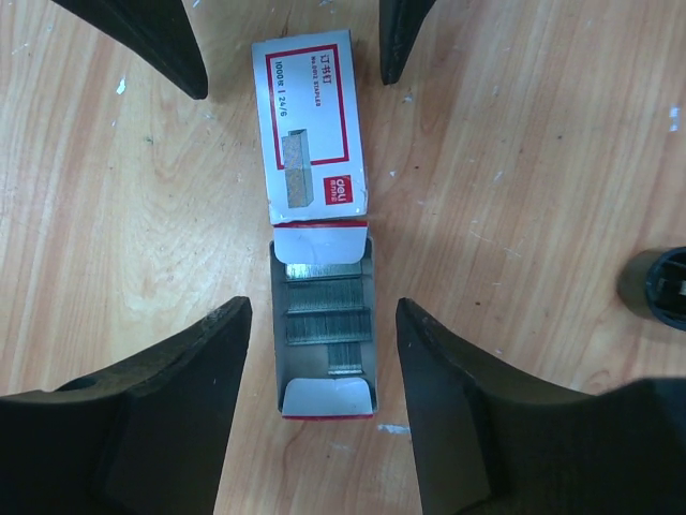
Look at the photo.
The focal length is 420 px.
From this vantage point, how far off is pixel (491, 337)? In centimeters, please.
approx. 16.5 centimeters

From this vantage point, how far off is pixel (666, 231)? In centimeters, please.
approx. 15.6 centimeters

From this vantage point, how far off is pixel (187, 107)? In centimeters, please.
approx. 17.2 centimeters

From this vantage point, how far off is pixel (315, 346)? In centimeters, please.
approx. 16.9 centimeters

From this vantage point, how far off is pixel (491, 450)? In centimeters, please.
approx. 6.1 centimeters

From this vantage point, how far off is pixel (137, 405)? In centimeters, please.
approx. 6.8 centimeters

